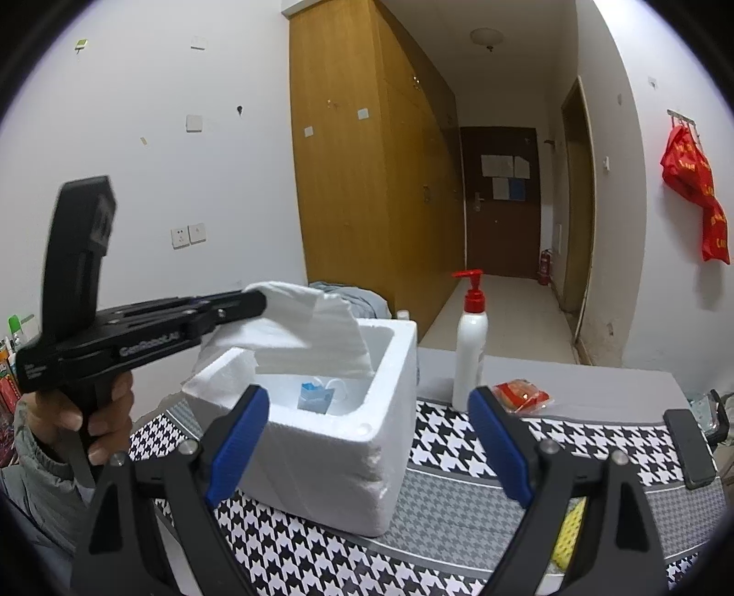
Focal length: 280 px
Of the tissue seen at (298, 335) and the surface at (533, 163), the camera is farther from the surface at (533, 163).
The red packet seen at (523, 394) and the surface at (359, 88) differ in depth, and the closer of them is the red packet seen at (523, 394).
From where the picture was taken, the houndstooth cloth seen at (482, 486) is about 25.2cm away.
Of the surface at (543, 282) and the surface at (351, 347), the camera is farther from the surface at (543, 282).
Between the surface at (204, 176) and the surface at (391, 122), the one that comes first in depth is the surface at (204, 176).
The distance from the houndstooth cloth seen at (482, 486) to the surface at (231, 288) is 131.7cm.
